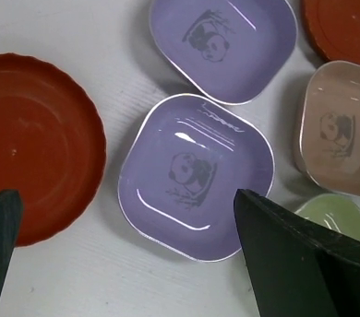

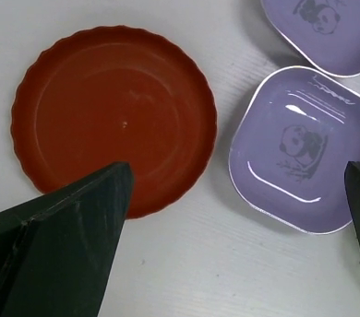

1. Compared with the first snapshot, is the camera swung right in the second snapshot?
No.
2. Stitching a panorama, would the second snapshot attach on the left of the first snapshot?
Yes.
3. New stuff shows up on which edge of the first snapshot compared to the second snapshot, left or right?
Right.
